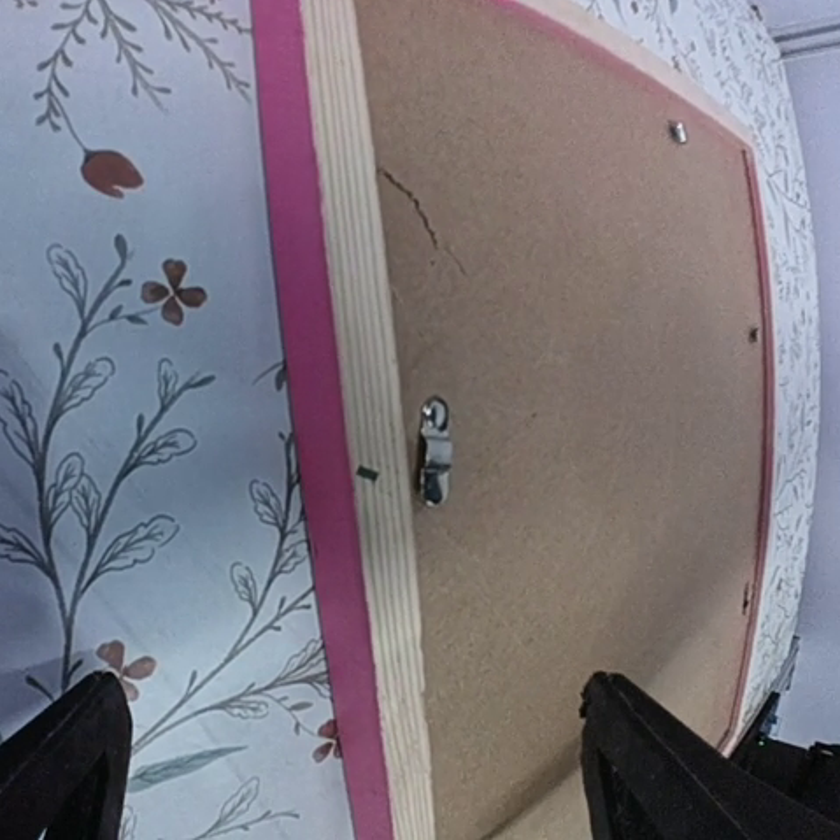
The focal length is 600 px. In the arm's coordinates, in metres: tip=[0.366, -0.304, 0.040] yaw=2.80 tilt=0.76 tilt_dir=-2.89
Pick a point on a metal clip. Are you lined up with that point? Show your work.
Metal clip: pixel (434, 414)
Going straight down, the gripper lands at: (251, 642)
Offset right in the picture ≈ 0.040 m
Offset up in the picture ≈ 0.048 m
Picture right, in the arm's axes = (cos(yaw), sin(yaw)) = (cos(2.80), sin(2.80)) = (-0.942, 0.335)
Picture up, in the arm's axes = (-sin(yaw), cos(yaw)) = (-0.335, -0.942)
Move = offset right * picture right + offset up * picture up = 0.040 * (-0.942, 0.335) + 0.048 * (-0.335, -0.942) = (-0.054, -0.032) m
Target = tip + move = (0.366, -0.304) + (-0.054, -0.032) = (0.312, -0.336) m
Distance to move = sqrt((-0.054)^2 + (-0.032)^2) = 0.063 m
Lined up (within 0.02 m)? 0.063 >= 0.02, so no
